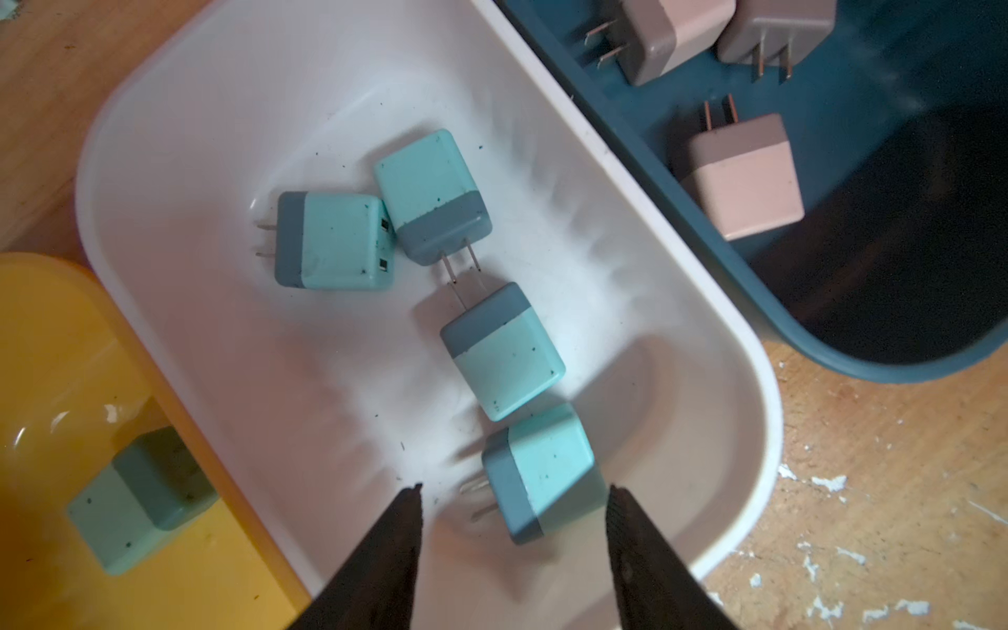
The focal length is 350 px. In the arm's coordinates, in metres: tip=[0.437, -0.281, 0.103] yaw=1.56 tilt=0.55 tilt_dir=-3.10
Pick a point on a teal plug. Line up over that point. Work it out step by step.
Teal plug: at (545, 468)
Going straight down, the gripper lands at: (514, 440)
Error right in the image ≈ 0.013 m
Error up in the image ≈ -0.011 m
Image right, in the arm's axes = (cos(yaw), sin(yaw)) = (cos(1.56), sin(1.56)) = (0.011, 1.000)
Image up, in the arm's axes = (-sin(yaw), cos(yaw)) = (-1.000, 0.011)
Move = error right × image right + error up × image up = 0.013 × (0.011, 1.000) + (-0.011) × (-1.000, 0.011) = (0.011, 0.013) m
New position = tip + move = (0.437, -0.281) + (0.011, 0.013) = (0.448, -0.268) m
Length of the move = √(0.011² + 0.013²) = 0.017 m
Already lined up (within 0.02 m)? 0.017 < 0.02, so yes
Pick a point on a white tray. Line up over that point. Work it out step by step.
White tray: at (218, 82)
Going straight down, the gripper lands at: (514, 440)
Error right in the image ≈ -0.117 m
Error up in the image ≈ 0.138 m
Image right, in the arm's axes = (cos(yaw), sin(yaw)) = (cos(1.56), sin(1.56)) = (0.011, 1.000)
Image up, in the arm's axes = (-sin(yaw), cos(yaw)) = (-1.000, 0.011)
Move = error right × image right + error up × image up = -0.117 × (0.011, 1.000) + 0.138 × (-1.000, 0.011) = (-0.139, -0.115) m
New position = tip + move = (0.437, -0.281) + (-0.139, -0.115) = (0.298, -0.396) m
Length of the move = √((-0.139)² + (-0.115)²) = 0.180 m
Already lined up (within 0.02 m)? 0.180 ≥ 0.02, so no
